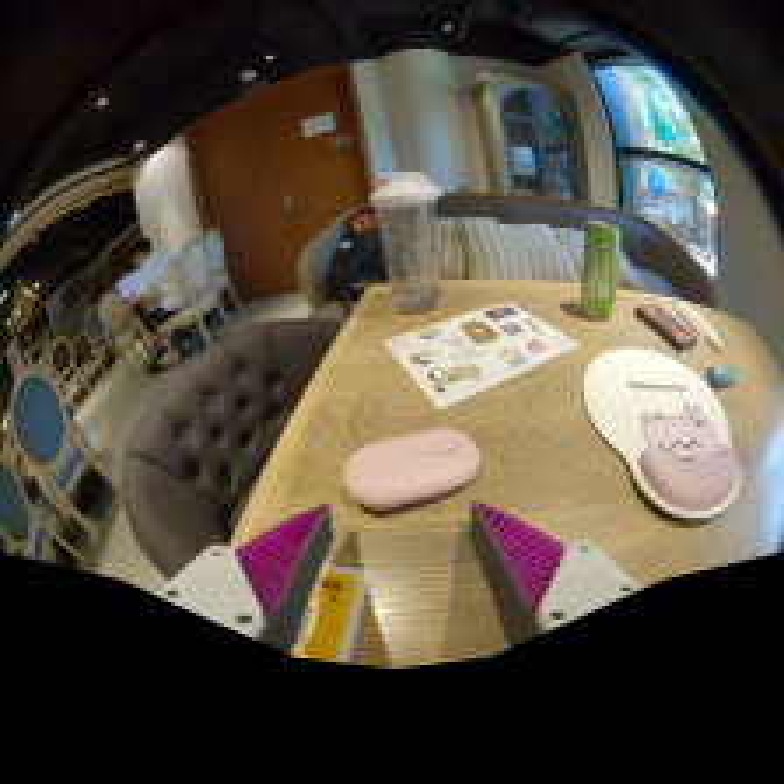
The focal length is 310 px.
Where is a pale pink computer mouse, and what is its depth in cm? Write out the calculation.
Position in the image: (397, 470)
Edge pixels: (345, 485), (477, 452)
Size in the image = √((477 - 345)² + (485 - 452)²) = 136 px
Real size ≈ 10.3 cm
Depth = focal length · real size / size in the image = 310 · 10.3 / 136 = 23.5 cm
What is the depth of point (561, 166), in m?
1.84
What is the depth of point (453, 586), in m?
0.17
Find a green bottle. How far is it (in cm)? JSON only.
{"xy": [603, 239], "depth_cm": 30.2}
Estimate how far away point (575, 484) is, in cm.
20.2
